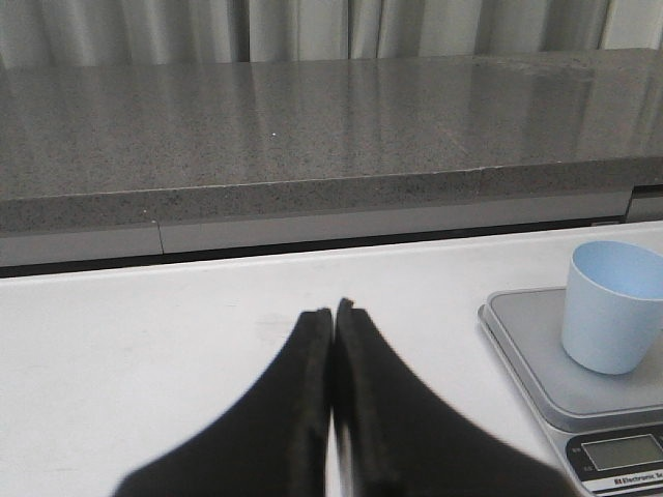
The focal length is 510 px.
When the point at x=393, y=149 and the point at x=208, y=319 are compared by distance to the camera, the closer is the point at x=208, y=319.
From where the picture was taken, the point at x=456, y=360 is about forty-five centimetres away.
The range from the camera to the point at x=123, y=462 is thirty-seven centimetres.
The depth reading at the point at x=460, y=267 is fifty-eight centimetres.
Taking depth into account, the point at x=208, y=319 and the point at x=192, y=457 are forty-six centimetres apart.
